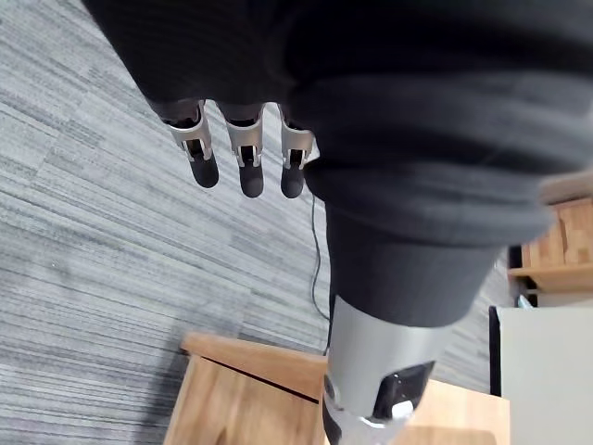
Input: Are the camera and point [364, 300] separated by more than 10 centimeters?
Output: no
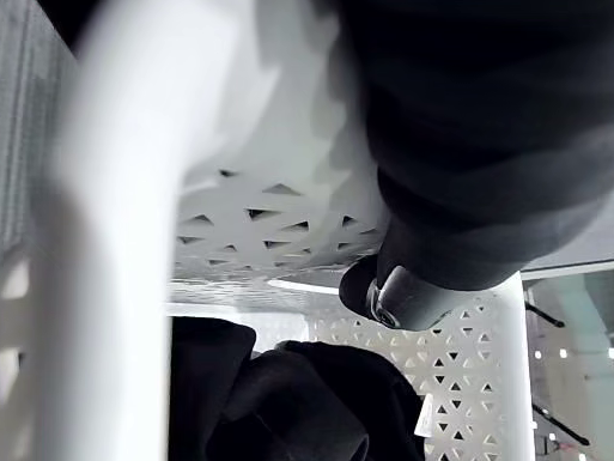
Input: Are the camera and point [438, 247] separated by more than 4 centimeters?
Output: yes
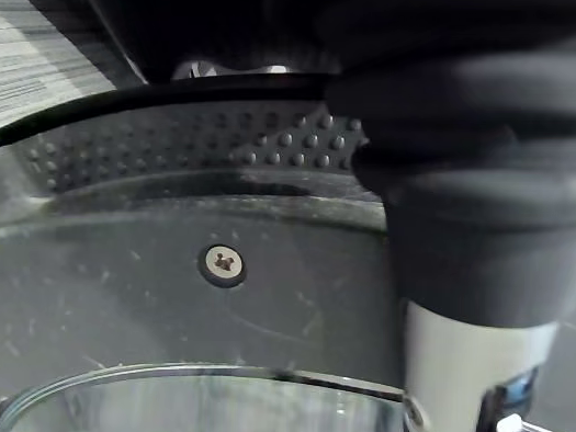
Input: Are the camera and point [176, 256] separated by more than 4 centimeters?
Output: yes
